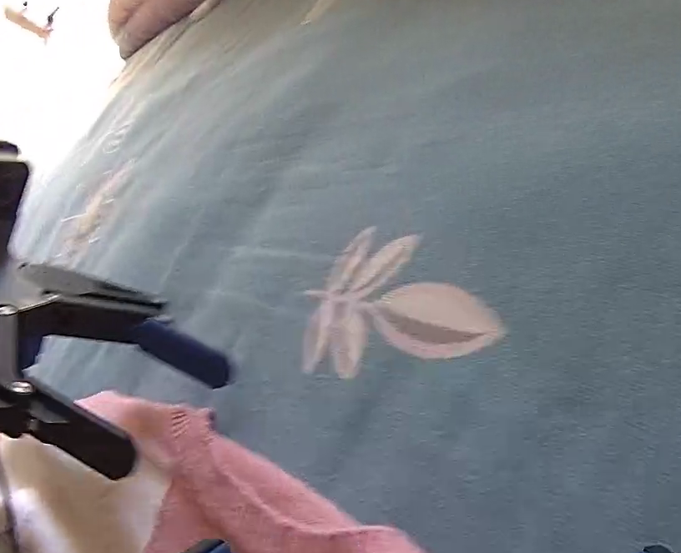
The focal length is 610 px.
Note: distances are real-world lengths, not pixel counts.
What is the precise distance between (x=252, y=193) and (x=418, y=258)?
0.629 ft

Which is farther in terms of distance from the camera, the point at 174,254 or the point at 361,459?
the point at 174,254

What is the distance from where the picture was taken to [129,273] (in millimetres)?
497

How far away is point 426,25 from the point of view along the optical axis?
41.3cm

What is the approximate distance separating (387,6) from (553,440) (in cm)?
40.5

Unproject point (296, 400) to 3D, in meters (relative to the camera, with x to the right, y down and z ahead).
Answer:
(-0.020, 0.055, 0.275)

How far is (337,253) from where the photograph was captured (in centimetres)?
31.7

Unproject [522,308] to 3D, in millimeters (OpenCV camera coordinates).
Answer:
(65, 11, 218)

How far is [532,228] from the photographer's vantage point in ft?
0.777

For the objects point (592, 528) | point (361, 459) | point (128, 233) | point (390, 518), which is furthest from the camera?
point (128, 233)

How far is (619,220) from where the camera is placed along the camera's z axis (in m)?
0.211

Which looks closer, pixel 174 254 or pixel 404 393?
pixel 404 393

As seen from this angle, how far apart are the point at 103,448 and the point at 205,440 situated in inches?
3.46

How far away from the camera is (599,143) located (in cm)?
24.0

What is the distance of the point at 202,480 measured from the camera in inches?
10.31

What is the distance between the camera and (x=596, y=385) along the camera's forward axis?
18.2cm

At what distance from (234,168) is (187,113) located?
0.225m
